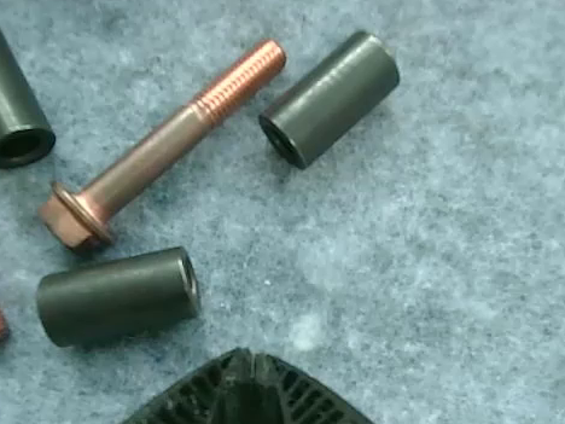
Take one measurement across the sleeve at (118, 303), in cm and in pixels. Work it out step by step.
True span ≈ 1.8 cm
Edge pixels: (108, 260), (126, 337)
Span in pixels = √((126 − 108)² + (337 − 260)²) = 79 px
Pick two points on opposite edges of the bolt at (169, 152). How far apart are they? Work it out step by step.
True span ≈ 6.1 cm
Edge pixels: (53, 232), (253, 95)
Span in pixels = √((253 − 53)² + (232 − 95)²) = 242 px
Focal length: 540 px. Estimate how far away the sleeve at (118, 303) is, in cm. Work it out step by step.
Depth = focal length × true span / span in pixels = 540 × 1.8 / 79 = 12.3 cm
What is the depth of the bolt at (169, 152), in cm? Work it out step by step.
Depth = focal length × true span / span in pixels = 540 × 6.1 / 242 = 13.6 cm
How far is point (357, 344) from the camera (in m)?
0.137
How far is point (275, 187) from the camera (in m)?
0.143
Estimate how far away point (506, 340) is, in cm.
13.8
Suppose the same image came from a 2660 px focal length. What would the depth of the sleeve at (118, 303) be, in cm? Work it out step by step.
Depth = focal length × true span / span in pixels = 2660 × 1.8 / 79 = 60.6 cm
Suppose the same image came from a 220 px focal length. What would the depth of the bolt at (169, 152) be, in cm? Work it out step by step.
Depth = focal length × true span / span in pixels = 220 × 6.1 / 242 = 5.5 cm
